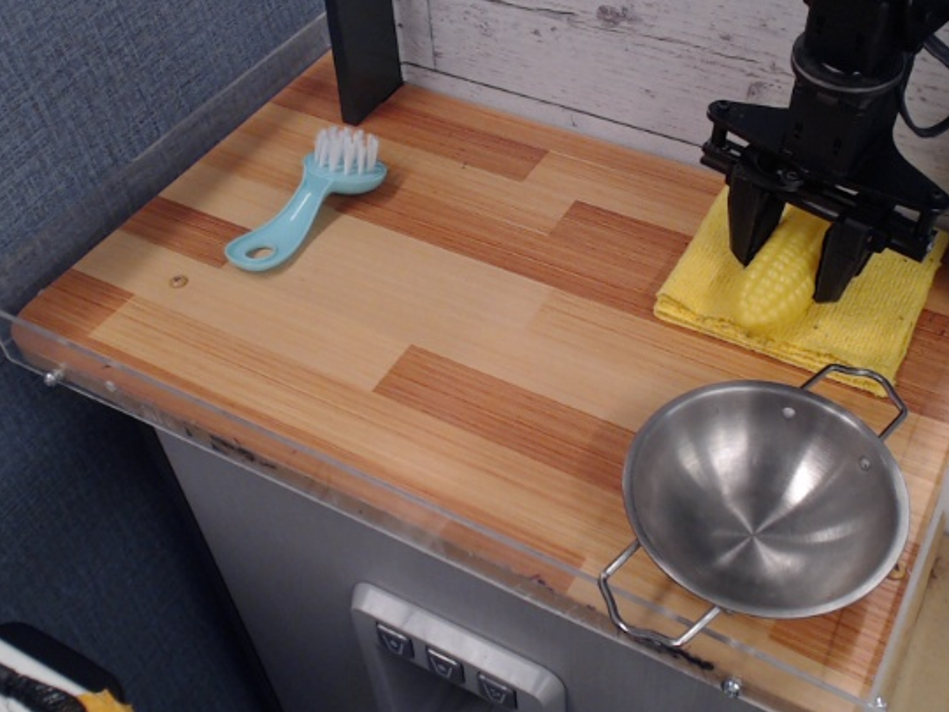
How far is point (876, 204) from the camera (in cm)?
41.5
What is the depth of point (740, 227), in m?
0.453
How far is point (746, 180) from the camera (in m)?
0.434
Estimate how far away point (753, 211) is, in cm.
44.2
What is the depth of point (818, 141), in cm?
40.3
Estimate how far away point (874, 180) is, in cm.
40.8
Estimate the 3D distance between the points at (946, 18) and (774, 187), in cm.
9.5
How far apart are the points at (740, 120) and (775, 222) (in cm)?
6.0
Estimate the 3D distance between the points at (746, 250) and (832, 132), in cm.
7.8
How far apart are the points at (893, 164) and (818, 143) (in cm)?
3.4
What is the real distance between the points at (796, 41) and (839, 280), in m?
0.101
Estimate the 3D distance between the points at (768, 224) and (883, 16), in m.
0.126
